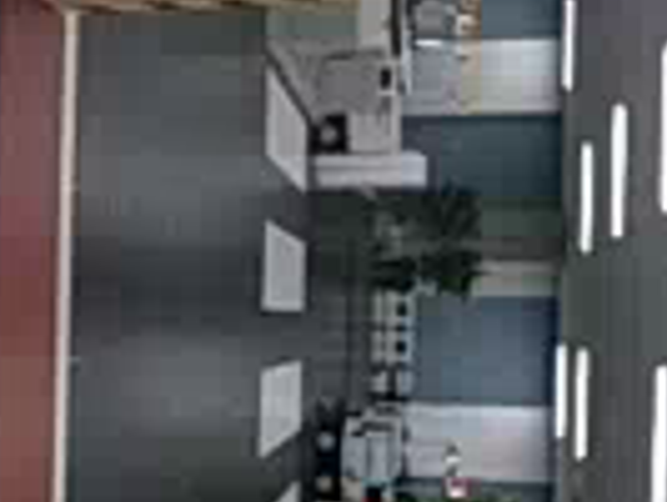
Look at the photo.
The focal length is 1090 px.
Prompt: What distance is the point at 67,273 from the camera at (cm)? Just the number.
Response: 325.3

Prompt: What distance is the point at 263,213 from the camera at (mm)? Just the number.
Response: 6580

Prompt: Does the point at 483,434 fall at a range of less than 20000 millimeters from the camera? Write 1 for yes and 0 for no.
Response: 1

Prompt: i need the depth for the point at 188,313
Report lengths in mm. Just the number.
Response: 4775

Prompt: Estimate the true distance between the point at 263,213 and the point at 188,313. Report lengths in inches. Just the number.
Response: 74.1

